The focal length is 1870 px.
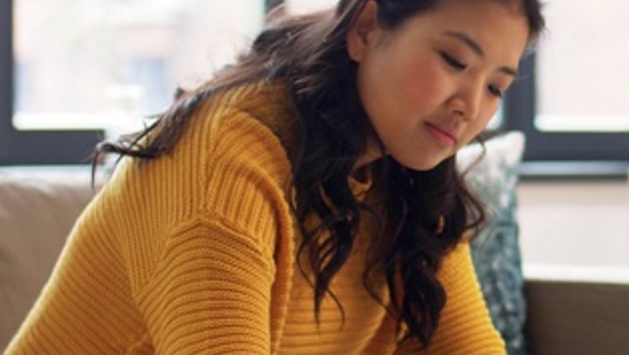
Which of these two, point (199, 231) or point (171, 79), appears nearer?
point (199, 231)

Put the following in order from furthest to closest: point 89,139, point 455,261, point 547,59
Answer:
1. point 547,59
2. point 89,139
3. point 455,261

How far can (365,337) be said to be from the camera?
1961 millimetres

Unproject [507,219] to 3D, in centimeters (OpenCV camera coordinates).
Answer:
(29, 6, 278)

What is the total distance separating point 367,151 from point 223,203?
8.6 inches

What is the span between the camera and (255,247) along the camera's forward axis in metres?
1.68

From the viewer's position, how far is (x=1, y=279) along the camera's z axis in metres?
2.46

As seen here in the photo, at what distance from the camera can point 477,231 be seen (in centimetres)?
207

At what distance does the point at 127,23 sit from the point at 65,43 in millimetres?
172

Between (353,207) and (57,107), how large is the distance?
1910 mm

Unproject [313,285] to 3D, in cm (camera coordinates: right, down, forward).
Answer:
(0, 11, 185)

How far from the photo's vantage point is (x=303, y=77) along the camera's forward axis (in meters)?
1.84

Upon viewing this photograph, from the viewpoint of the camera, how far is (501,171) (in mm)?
2828

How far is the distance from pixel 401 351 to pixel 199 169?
42 cm

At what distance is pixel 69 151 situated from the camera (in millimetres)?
3526

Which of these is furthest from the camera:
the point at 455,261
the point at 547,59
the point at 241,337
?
the point at 547,59

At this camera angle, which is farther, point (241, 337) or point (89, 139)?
point (89, 139)

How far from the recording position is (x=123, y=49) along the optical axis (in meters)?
3.77

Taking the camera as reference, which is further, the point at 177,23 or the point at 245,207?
the point at 177,23

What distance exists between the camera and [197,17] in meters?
3.90

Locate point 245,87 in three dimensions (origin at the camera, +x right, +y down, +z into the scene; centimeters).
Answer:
(-7, -9, 185)

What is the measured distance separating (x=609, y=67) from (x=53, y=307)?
2635 mm

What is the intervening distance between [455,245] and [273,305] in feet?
1.02
